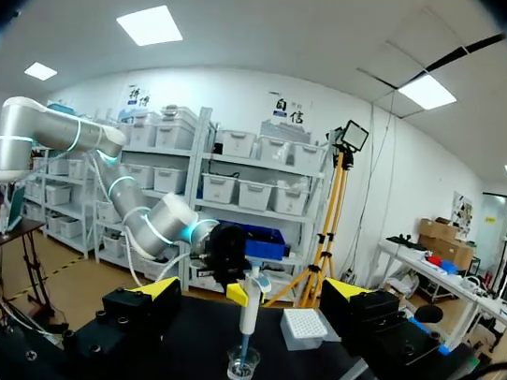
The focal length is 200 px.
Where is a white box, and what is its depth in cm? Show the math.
Position in the image: (218, 188)
Edges: (203, 186), (234, 191)
Apparent span = √((234 − 203)² + (191 − 186)²) = 31 px
Actual span ≈ 26.7 cm
Depth = focal length × actual span ÷ apparent span = 200 × 26.7 ÷ 31 = 172.3 cm
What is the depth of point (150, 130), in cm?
160.8
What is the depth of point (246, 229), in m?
2.18
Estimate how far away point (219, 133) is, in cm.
208.6
